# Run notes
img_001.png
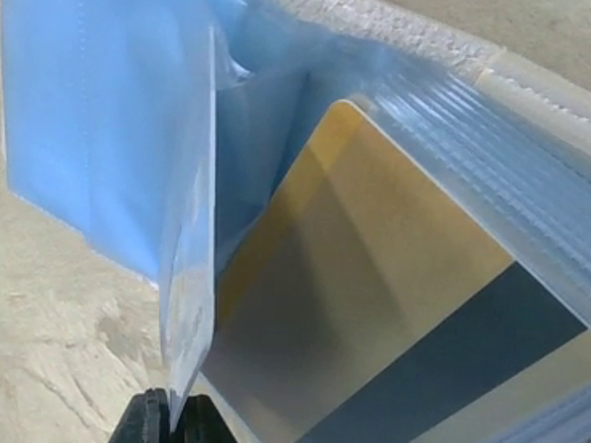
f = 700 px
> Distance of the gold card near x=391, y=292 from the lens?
132 mm
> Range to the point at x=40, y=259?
208 mm
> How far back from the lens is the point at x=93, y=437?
228 mm
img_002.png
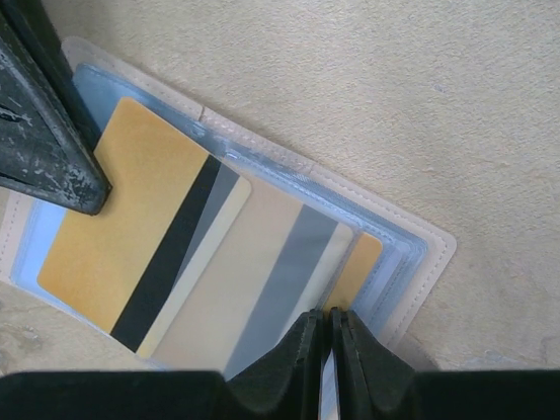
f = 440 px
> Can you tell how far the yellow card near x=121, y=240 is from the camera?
168 mm
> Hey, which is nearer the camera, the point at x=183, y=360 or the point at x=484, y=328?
the point at x=484, y=328
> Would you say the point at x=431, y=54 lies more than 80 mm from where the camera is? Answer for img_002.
yes
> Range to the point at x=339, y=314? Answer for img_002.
142 mm
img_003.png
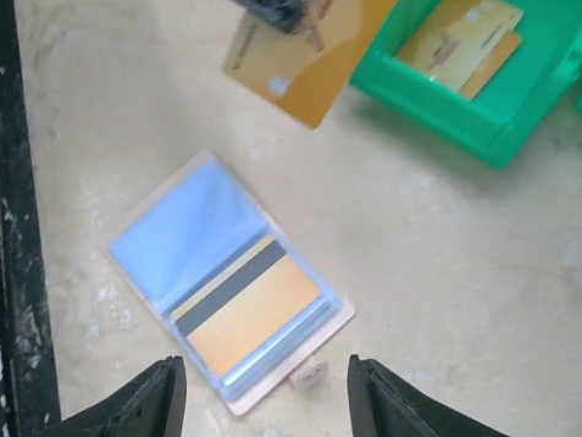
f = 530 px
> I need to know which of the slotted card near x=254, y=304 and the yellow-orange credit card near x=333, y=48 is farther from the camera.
the slotted card
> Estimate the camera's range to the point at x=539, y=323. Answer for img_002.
149 mm
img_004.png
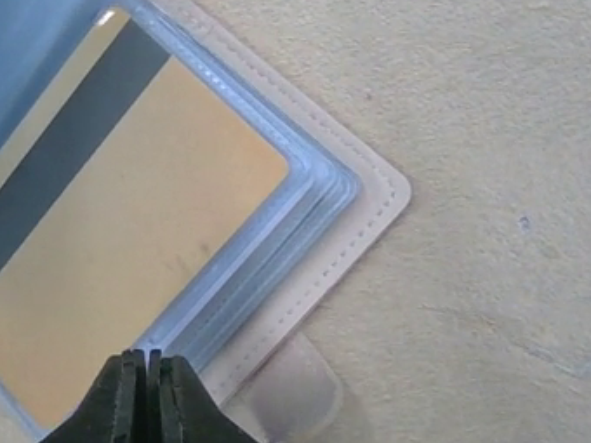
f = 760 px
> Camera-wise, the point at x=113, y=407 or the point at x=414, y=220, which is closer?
the point at x=113, y=407
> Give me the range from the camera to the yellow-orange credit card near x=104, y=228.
163 mm
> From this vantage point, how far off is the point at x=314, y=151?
157 mm
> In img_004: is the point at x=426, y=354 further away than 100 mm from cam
yes
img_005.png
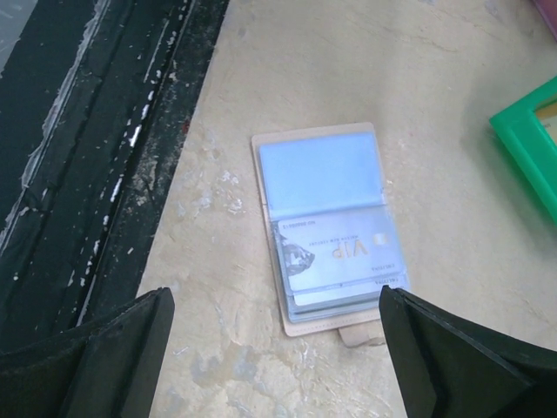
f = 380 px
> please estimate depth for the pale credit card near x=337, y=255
280 mm
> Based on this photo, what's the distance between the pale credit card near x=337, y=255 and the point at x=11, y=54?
295 mm
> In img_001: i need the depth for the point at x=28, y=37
169 mm
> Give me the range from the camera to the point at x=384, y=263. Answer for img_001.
131 mm
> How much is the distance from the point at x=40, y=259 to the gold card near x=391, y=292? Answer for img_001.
123 mm
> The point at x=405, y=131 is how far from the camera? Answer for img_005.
331 mm
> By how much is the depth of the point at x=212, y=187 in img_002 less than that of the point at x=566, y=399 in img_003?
174 mm
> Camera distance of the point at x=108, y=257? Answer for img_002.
170 mm
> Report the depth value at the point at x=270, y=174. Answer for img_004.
156 mm
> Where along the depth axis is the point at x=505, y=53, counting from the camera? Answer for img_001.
129 mm
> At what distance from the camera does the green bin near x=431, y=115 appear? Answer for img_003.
355 mm
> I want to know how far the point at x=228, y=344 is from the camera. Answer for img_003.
330 mm
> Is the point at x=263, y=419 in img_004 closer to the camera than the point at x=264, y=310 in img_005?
yes
